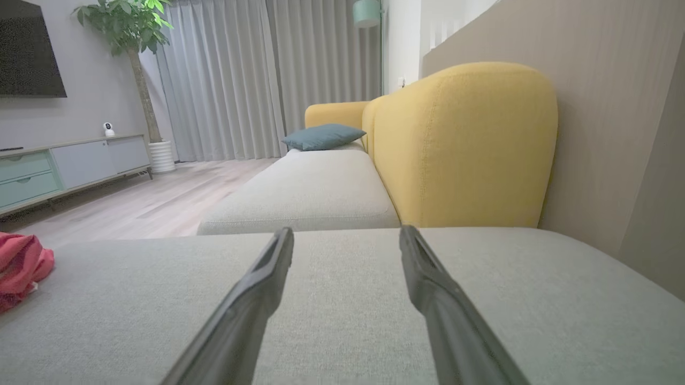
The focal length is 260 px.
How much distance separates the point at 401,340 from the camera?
24.8cm

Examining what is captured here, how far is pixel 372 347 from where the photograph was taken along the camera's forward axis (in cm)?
24.3

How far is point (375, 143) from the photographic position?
154.3 cm

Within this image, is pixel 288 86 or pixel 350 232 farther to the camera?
pixel 288 86

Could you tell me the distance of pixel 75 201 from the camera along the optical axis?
2199mm

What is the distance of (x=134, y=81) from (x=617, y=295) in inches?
165.84

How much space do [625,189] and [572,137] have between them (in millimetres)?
157

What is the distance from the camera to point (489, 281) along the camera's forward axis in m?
0.327

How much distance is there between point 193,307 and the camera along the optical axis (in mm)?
302

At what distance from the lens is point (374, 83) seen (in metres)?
3.494

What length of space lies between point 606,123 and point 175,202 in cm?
235.8

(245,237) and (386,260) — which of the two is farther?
(245,237)

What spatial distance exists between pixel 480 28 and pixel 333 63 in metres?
2.912

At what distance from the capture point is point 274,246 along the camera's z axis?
99 millimetres

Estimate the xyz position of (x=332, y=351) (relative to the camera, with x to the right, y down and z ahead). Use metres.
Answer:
(-0.010, 0.127, 0.241)

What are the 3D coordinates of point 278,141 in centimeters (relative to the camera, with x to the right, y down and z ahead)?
(-92.1, -102.8, 376.4)

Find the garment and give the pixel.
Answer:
(21,267)

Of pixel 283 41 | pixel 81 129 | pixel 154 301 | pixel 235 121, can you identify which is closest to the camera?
pixel 154 301
